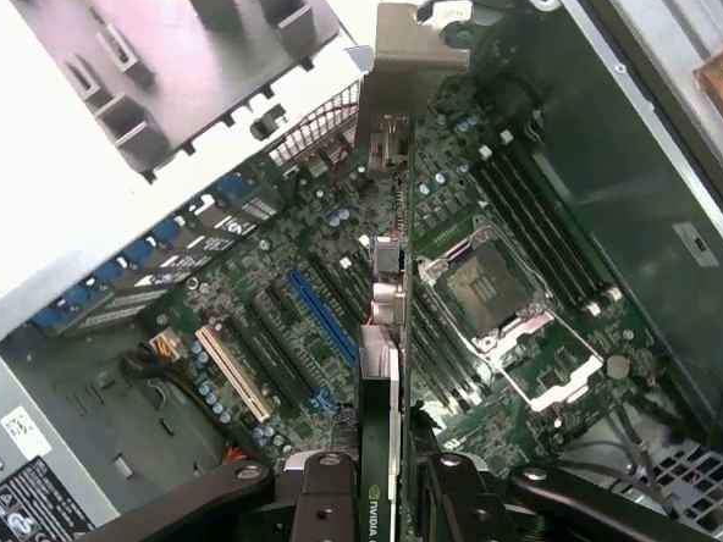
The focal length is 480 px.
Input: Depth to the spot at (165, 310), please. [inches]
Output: 14.9 in
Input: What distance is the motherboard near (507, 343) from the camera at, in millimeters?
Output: 374 mm
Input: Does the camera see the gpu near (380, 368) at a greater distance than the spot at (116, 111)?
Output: no
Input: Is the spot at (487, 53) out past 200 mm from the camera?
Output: yes
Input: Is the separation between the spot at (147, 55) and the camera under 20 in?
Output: yes
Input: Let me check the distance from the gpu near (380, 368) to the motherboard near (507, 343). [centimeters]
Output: 25.9 cm
